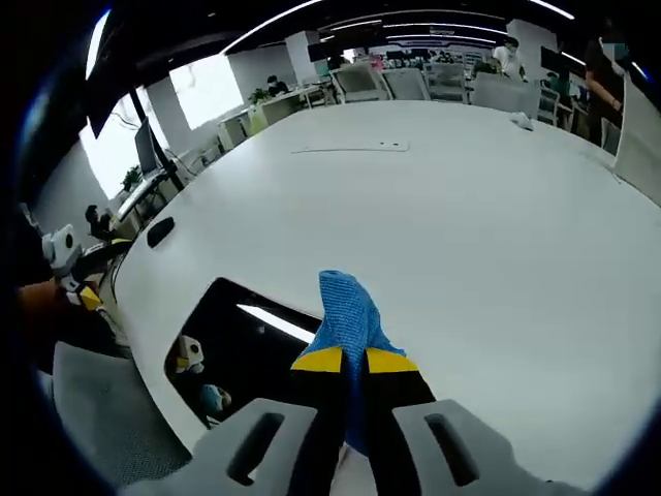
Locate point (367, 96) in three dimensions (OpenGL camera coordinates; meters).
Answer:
(0.242, 1.409, -1.621)

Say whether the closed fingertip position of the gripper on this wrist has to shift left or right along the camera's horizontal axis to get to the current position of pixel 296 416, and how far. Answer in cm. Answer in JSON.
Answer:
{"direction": "left", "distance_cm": 2.5}

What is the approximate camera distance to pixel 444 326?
160 mm

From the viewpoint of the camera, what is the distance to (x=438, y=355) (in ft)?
0.473

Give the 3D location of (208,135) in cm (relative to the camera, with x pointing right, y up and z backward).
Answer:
(-279.1, 241.1, -348.5)

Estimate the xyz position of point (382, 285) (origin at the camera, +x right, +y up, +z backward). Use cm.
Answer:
(4.0, -3.3, -20.1)

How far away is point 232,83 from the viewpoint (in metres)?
3.421

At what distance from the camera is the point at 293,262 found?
248 mm

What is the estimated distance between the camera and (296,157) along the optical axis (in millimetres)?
481

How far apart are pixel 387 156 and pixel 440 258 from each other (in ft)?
0.846

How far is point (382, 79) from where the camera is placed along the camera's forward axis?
130.0 centimetres

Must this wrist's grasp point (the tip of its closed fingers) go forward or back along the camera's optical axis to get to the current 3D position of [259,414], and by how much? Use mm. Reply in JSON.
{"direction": "back", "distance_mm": 77}

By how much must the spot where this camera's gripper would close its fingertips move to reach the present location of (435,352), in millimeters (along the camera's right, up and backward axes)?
(63, -26, -19)

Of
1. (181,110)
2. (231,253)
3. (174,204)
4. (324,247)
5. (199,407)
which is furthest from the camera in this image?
(181,110)

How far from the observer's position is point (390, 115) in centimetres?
60.0

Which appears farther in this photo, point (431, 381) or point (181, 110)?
point (181, 110)

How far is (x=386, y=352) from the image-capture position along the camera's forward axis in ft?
0.307

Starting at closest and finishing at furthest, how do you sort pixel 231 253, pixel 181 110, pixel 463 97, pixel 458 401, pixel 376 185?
pixel 458 401, pixel 231 253, pixel 376 185, pixel 463 97, pixel 181 110

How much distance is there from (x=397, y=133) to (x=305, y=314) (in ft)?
1.529

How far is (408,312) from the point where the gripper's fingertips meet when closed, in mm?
69

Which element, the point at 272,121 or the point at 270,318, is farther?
the point at 272,121

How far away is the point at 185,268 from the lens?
29.9 cm

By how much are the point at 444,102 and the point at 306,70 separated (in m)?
4.987

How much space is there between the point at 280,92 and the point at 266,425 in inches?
181.98

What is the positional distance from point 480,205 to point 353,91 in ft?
6.694

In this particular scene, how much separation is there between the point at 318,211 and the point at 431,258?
16.9cm

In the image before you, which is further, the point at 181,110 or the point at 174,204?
the point at 181,110
